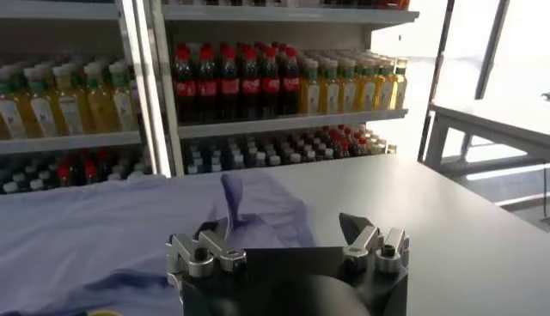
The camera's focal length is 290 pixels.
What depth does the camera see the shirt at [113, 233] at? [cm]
It's about 32.0 centimeters away.

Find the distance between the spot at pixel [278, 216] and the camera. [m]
Roughly 0.353 meters from the viewpoint.

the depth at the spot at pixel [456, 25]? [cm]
Maybe 173.7 centimeters.

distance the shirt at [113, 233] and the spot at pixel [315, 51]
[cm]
About 113.5 centimeters apart.

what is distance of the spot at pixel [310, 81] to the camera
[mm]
Around 993 millimeters.

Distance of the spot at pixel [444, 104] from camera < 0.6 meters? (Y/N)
N

